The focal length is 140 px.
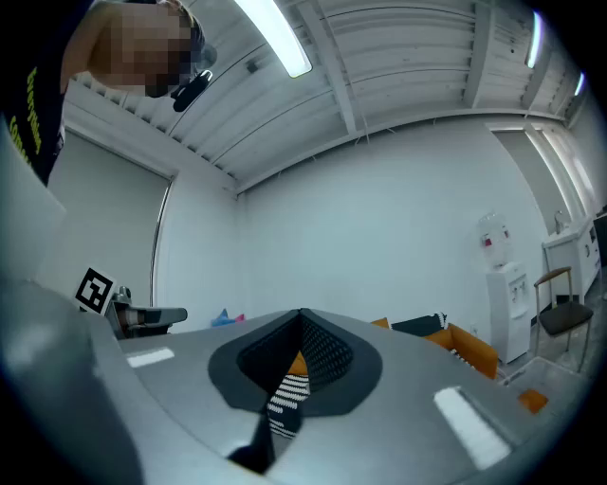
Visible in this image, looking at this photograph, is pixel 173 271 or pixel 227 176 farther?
pixel 227 176

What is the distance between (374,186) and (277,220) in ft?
4.02

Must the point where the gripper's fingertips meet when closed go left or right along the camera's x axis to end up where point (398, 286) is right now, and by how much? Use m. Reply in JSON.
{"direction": "right", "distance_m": 0.839}

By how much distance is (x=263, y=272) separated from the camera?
1761 millimetres

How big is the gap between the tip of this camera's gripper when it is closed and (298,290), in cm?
147.8

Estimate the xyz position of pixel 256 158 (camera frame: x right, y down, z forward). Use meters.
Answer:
(-0.670, -1.167, 1.802)

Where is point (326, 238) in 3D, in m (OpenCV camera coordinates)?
(0.238, -0.032, 1.495)

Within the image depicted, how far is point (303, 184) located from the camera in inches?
70.32

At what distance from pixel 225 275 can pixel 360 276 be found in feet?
5.18

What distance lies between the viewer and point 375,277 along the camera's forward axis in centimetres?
120.7

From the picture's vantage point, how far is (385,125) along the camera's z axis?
127.4cm

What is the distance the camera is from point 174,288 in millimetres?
1064

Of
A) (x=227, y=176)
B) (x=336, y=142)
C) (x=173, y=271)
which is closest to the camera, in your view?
(x=173, y=271)

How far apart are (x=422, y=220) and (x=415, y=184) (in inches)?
15.52

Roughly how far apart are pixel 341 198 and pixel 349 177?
10.99 inches

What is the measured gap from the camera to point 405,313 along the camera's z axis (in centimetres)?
101.7

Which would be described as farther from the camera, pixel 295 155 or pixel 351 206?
pixel 295 155

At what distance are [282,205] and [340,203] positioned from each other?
0.77 m

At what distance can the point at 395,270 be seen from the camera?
44.81 inches

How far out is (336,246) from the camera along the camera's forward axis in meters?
1.43

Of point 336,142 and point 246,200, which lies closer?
point 336,142

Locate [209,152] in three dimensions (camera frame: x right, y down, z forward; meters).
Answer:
(-1.264, -1.178, 1.522)

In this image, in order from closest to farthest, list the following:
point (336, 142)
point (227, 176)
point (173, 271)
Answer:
1. point (173, 271)
2. point (336, 142)
3. point (227, 176)

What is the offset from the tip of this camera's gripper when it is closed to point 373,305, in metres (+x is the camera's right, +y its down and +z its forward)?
(0.629, 0.527, 1.049)

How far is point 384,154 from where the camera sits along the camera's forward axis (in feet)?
4.55

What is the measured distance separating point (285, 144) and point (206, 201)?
127.7cm

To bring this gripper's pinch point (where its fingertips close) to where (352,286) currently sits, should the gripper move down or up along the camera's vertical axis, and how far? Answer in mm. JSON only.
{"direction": "down", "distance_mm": 374}
